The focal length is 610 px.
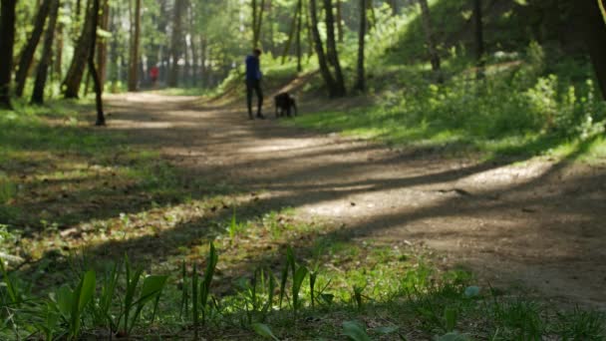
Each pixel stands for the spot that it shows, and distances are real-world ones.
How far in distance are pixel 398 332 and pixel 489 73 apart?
16.0 m

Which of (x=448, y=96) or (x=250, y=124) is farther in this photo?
(x=250, y=124)

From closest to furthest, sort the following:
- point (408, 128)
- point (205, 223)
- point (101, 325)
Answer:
point (101, 325) → point (205, 223) → point (408, 128)

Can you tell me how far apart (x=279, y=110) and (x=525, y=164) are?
1524 cm

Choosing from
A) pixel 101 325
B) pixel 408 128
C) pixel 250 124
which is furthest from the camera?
pixel 250 124

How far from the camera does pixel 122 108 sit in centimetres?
2481

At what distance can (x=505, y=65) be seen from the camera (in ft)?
62.3

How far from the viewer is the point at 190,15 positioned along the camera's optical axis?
249 ft

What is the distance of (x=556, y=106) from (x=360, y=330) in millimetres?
10379

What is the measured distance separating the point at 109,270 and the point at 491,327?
3403 mm

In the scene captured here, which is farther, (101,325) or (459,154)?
(459,154)

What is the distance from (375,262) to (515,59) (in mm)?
16624

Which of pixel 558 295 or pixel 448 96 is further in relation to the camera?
pixel 448 96

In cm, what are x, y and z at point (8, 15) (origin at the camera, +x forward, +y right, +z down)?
(1397, -677, -356)

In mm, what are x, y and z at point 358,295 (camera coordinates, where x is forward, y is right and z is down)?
(2812, 256, 579)

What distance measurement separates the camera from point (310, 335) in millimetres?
2369

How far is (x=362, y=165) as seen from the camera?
10648 mm

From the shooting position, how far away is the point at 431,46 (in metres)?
18.6

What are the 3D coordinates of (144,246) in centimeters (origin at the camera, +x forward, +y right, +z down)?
(589, -154, 74)

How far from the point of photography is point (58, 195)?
7.56m

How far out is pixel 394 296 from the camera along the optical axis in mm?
3613

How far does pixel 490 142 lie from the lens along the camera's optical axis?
11.1m

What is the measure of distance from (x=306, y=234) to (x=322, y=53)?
16811 mm
